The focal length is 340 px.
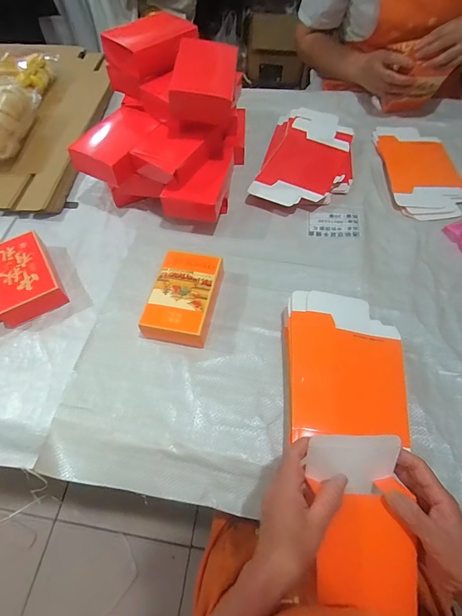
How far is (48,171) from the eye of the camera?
748 mm

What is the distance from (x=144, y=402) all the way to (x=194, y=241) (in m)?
0.32

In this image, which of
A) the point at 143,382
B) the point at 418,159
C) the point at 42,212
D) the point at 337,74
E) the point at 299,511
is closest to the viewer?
the point at 299,511

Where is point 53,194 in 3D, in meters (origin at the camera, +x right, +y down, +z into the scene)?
(-0.375, -0.240, 0.724)

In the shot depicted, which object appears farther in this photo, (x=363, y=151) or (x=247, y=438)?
(x=363, y=151)

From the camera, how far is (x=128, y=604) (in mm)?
915

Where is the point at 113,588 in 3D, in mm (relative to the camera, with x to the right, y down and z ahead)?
(-322, 765, 936)

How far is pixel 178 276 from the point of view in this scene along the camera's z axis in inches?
22.50

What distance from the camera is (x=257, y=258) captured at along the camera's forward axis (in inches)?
25.73

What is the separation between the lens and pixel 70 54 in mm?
1023

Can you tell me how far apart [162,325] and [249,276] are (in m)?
0.20

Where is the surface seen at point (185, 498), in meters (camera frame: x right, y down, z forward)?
(-0.062, 0.262, 0.473)

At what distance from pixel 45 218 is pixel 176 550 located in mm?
929

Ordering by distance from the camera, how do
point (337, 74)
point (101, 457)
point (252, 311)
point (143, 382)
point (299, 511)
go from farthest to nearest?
1. point (337, 74)
2. point (252, 311)
3. point (143, 382)
4. point (101, 457)
5. point (299, 511)

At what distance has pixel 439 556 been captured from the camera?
1.043 feet

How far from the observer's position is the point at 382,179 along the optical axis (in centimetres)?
75.6

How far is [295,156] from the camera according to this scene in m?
0.75

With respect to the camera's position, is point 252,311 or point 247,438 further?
point 252,311

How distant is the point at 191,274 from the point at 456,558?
47.2 centimetres

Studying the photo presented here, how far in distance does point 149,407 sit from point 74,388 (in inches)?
4.76

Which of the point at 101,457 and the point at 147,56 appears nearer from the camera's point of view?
the point at 101,457

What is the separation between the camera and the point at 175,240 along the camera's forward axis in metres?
0.68

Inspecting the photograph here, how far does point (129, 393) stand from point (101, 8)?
2436 millimetres
